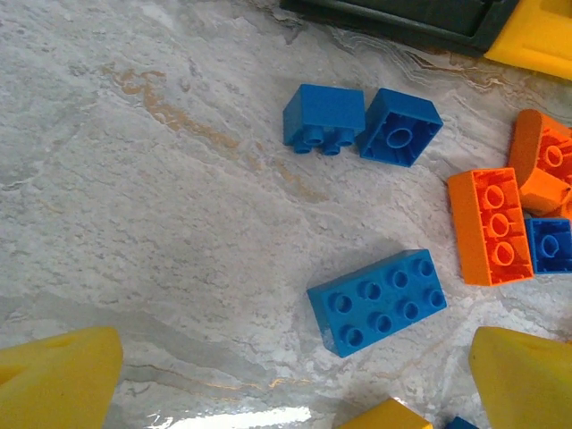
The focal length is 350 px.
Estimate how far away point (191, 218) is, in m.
0.167
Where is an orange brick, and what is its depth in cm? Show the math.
Pixel: (485, 203)
Edge pixels: (479, 170), (499, 284)
Size in pixels = √((499 - 479)² + (284 - 170)²) = 116 px
True size ≈ 6.3 cm
Distance from the camera = focal length · true size / size in pixels = 350 · 6.3 / 116 = 19.0 cm
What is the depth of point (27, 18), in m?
0.157
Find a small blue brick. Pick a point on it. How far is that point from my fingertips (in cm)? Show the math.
Where the fingertips would meet: at (295, 346), depth ≈ 9.3 cm
Small blue brick: at (362, 307), depth ≈ 16.6 cm
Ahead = object depth - fingertip depth = 16.6 - 9.3 = 7.3 cm
Right of the fingertips ≈ 3.3 cm
Down from the fingertips ≈ 0.9 cm
Distance = √(ahead² + right² + down²) = √(7.3² + 3.3² + 0.9²) = 8.1 cm
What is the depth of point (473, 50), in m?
0.194
